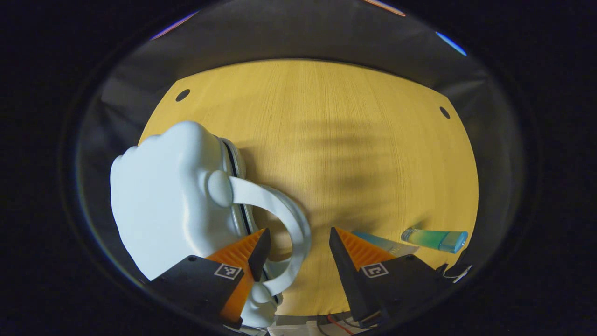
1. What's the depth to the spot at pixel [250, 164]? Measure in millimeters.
209 millimeters
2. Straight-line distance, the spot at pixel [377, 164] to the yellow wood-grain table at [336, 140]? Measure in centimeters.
7.9 centimeters
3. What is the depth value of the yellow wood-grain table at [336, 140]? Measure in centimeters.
22.2 centimeters
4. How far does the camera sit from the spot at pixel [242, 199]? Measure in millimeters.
117 millimeters
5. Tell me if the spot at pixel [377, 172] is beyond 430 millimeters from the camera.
Nope
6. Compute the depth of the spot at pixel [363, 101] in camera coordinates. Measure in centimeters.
24.5 centimeters
